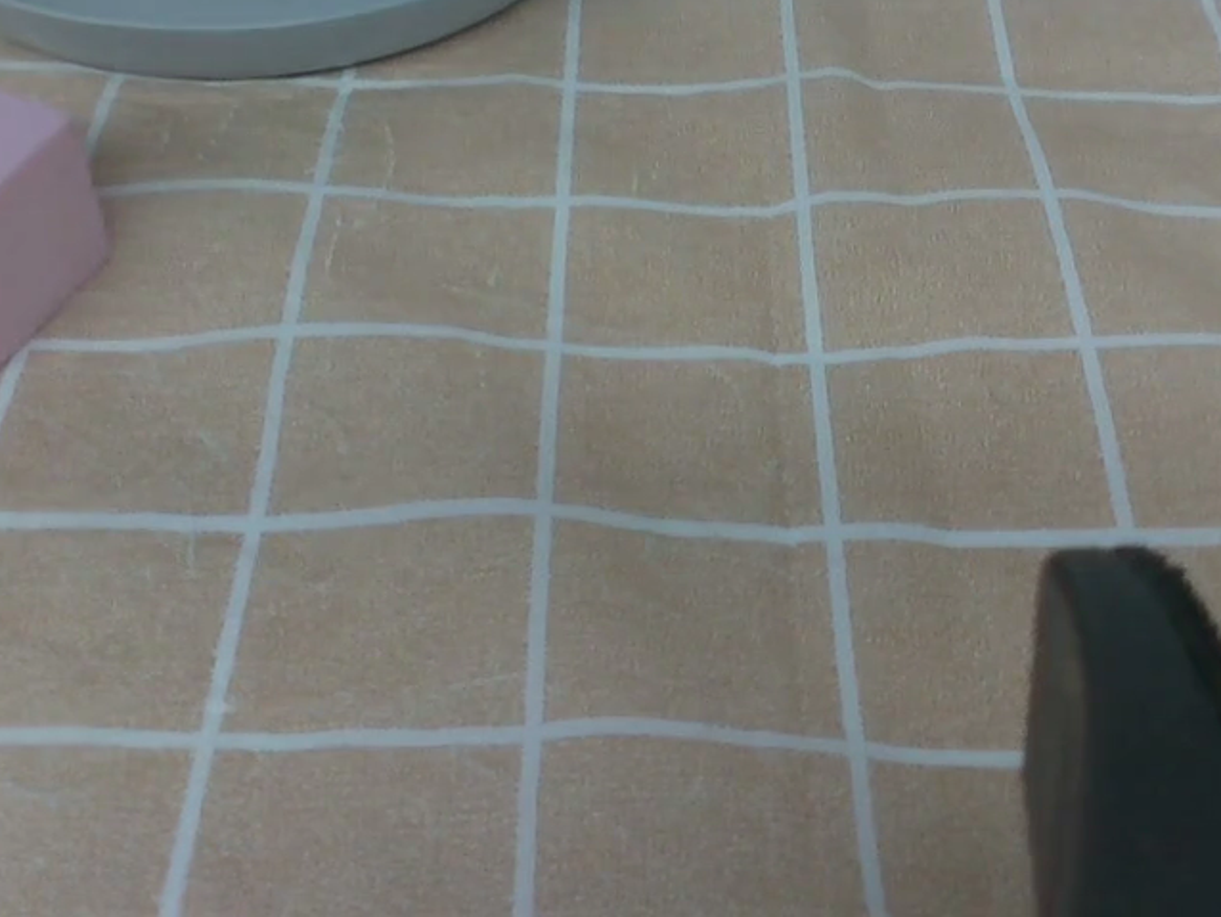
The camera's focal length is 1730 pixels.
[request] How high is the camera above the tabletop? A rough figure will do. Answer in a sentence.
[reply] It's 23 cm up.
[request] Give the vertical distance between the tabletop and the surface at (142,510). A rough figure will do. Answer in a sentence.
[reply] Its height is 0 cm.
